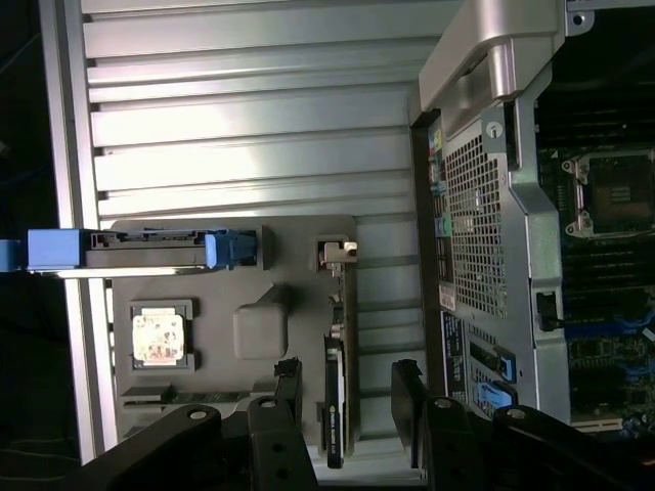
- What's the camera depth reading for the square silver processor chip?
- About 34.3 cm
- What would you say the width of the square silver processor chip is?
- About 4.4 cm
